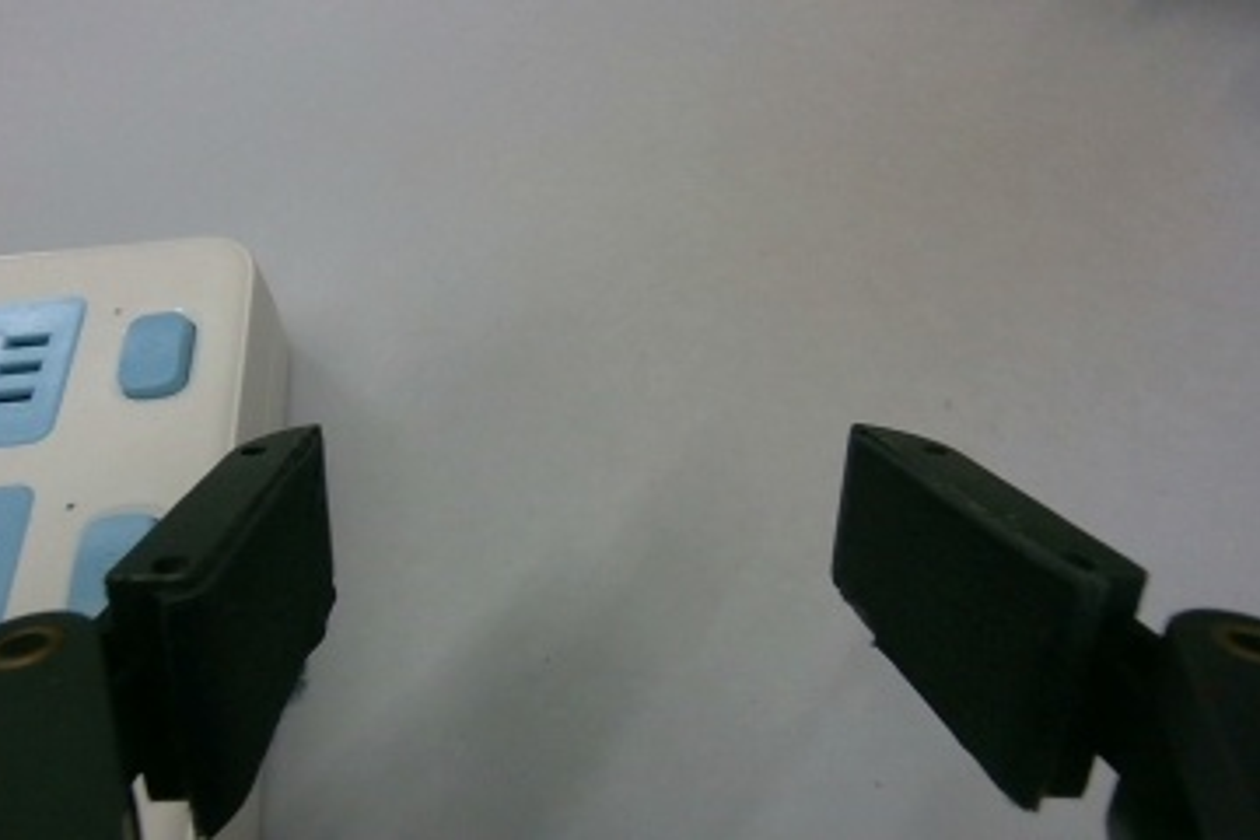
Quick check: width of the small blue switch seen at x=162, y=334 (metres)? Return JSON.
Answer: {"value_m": 0.012}
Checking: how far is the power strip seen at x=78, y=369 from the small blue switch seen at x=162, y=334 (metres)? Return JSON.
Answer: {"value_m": 0.016}
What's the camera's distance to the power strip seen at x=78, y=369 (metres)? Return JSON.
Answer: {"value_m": 0.138}
